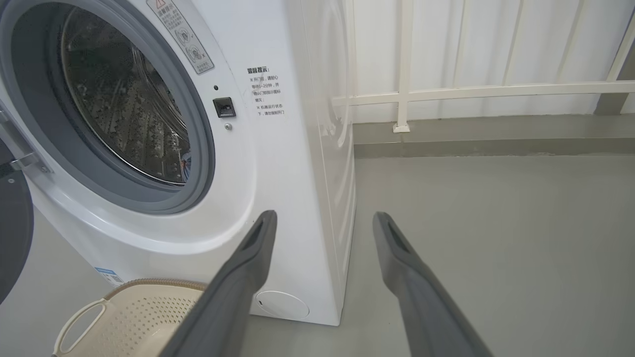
### Estimate depth: point column 152, row 242. Tell me briefly.
45 cm or so.

### Tell me: point column 189, row 240 or point column 202, row 164, which is nearer the camera? Answer in a sentence.
The closer one is point column 202, row 164.

### How far is point column 202, row 164 from point column 168, row 256? Tell me briefly.
Roughly 23 cm in a straight line.

